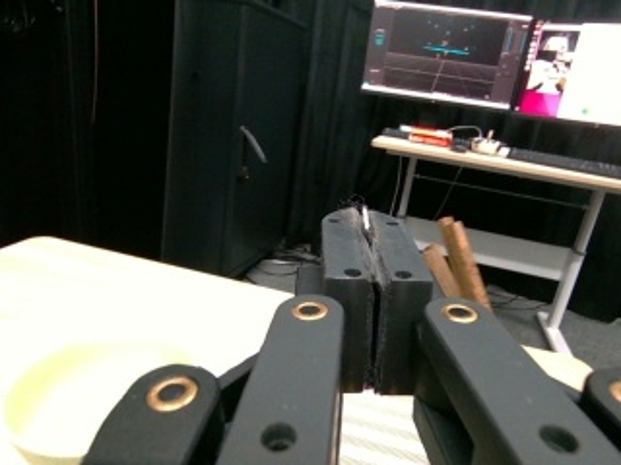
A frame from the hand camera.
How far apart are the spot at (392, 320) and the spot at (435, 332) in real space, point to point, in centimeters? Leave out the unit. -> 1.3
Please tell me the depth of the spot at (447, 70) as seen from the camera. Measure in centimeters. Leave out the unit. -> 163.9
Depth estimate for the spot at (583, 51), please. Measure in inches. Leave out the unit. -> 57.7
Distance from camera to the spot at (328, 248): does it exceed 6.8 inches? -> Nope
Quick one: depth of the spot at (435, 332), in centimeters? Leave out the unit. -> 6.9
